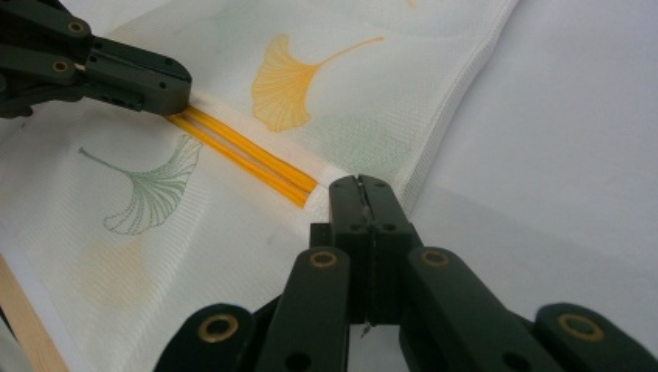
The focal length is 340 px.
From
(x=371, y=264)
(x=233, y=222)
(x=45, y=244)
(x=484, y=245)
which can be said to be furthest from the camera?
(x=45, y=244)

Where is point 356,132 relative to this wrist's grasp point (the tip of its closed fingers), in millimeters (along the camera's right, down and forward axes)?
(1, -26, 13)

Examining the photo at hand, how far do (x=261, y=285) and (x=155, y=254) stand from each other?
5.9 cm

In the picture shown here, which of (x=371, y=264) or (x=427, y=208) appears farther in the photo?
(x=427, y=208)

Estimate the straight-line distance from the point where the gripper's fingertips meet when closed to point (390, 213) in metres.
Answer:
0.035

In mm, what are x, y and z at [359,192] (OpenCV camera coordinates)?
(8, 2, 90)

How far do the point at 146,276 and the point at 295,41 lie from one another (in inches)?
4.71

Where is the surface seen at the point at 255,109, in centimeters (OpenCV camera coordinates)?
(-3.2, -3.4, 14.9)

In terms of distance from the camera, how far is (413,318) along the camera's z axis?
0.221 feet

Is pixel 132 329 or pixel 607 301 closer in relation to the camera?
pixel 607 301

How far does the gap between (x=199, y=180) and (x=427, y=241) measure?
9.6 cm

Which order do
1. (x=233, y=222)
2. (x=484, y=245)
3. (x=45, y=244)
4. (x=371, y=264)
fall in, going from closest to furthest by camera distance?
1. (x=371, y=264)
2. (x=484, y=245)
3. (x=233, y=222)
4. (x=45, y=244)

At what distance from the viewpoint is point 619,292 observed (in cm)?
8.3

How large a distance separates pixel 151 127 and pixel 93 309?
8.7cm

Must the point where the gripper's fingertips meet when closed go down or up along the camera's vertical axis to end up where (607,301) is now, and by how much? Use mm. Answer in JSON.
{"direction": "down", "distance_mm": 22}

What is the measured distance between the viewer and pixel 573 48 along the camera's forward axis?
0.358 feet

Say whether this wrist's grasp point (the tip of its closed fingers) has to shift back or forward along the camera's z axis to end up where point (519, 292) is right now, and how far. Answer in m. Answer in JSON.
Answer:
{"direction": "back", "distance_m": 0.023}

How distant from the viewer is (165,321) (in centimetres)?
11.1

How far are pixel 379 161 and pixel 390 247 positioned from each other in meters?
0.050

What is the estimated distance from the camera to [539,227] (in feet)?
0.308

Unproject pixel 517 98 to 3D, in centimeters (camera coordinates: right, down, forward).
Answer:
(6.2, -2.8, 10.9)

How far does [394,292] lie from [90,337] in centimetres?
13.0

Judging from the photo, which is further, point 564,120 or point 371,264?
point 564,120

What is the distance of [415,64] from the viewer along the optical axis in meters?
0.128

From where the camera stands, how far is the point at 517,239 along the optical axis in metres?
0.095

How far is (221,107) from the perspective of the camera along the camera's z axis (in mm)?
157

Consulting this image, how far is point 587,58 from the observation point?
10.6cm
